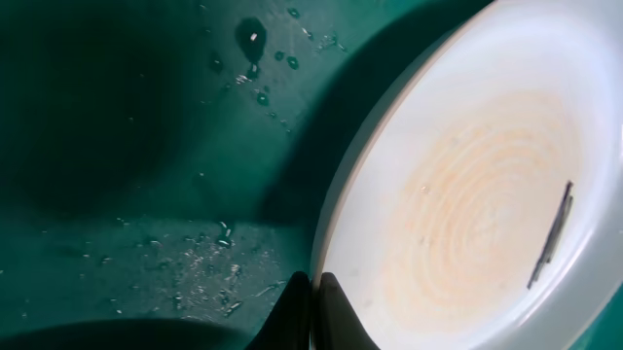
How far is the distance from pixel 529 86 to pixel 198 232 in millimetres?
120

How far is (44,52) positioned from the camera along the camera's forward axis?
0.075 m

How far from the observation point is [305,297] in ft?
0.250

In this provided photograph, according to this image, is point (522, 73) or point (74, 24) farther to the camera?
point (522, 73)

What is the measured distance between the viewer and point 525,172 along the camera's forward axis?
4.64 inches

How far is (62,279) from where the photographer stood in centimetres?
9.4

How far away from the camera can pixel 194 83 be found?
88 millimetres

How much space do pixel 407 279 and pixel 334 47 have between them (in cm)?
8.4

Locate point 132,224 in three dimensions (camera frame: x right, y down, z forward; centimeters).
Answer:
(-5.5, 1.5, 9.5)

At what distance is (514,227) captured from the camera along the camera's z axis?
0.126 metres

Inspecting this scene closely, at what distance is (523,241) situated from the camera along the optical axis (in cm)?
13.1

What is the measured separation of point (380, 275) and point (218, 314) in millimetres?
61

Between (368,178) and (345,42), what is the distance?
0.144 ft

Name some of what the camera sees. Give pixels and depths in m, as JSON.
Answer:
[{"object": "wet tray", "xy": [116, 146], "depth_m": 0.087}, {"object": "plate", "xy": [467, 194], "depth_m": 0.111}]

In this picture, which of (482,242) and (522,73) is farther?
(482,242)

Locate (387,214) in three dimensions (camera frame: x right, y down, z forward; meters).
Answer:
(0.024, 0.012, 0.100)

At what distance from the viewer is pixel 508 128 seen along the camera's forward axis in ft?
0.353
